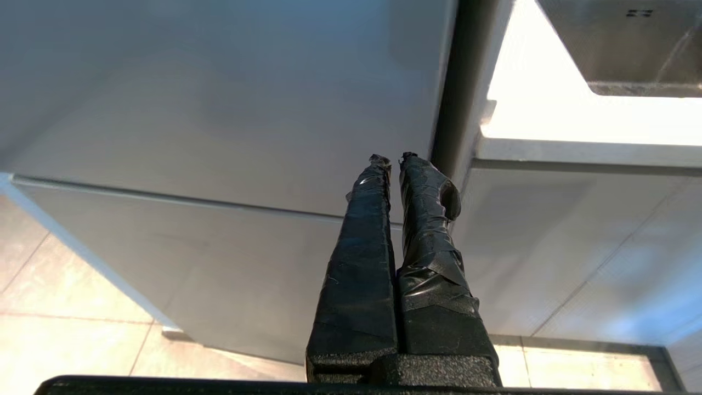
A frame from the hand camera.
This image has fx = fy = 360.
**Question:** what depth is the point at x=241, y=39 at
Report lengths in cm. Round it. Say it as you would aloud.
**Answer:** twenty-eight centimetres

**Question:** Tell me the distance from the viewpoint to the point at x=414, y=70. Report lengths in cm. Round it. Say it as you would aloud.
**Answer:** twenty-eight centimetres

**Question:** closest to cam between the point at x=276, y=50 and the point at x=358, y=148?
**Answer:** the point at x=276, y=50

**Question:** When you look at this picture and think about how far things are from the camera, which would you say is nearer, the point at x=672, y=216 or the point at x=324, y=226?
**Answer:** the point at x=324, y=226

